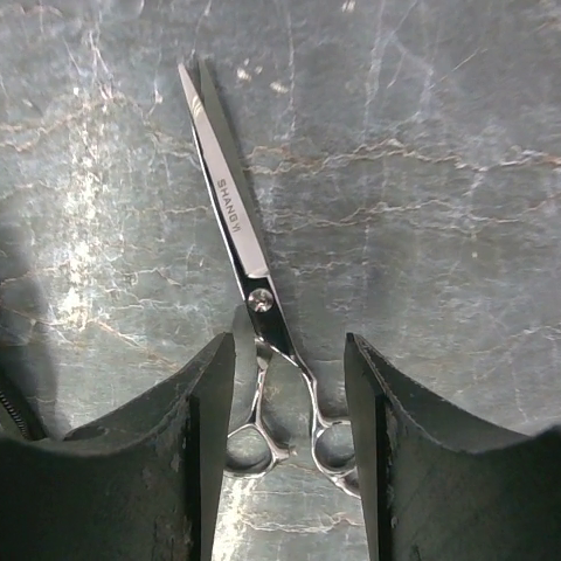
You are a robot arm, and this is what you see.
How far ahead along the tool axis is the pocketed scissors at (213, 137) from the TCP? 3.9 cm ahead.
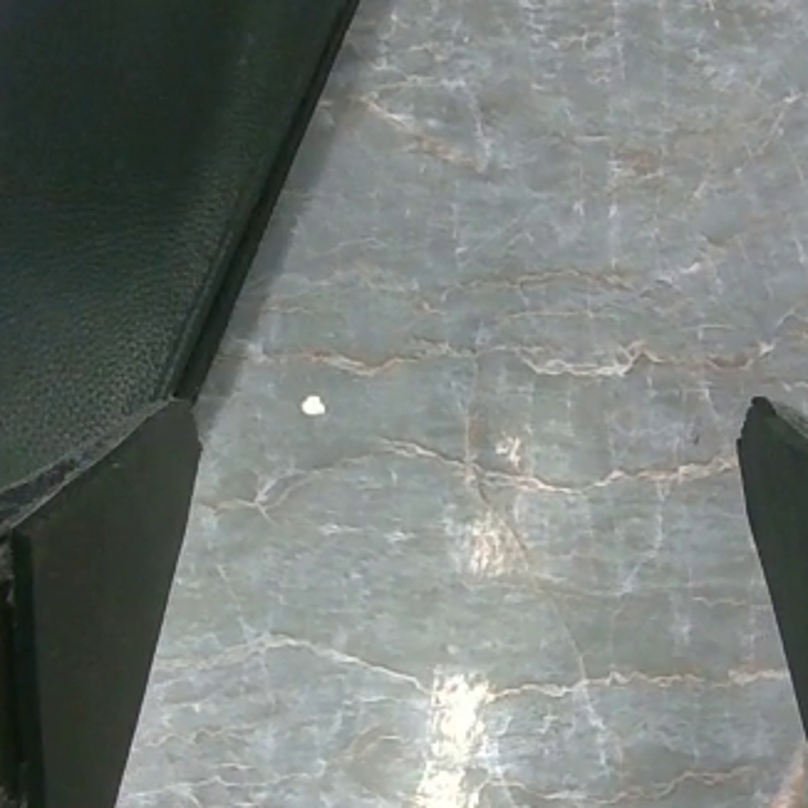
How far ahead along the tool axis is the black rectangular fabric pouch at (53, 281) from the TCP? 11.1 cm ahead.
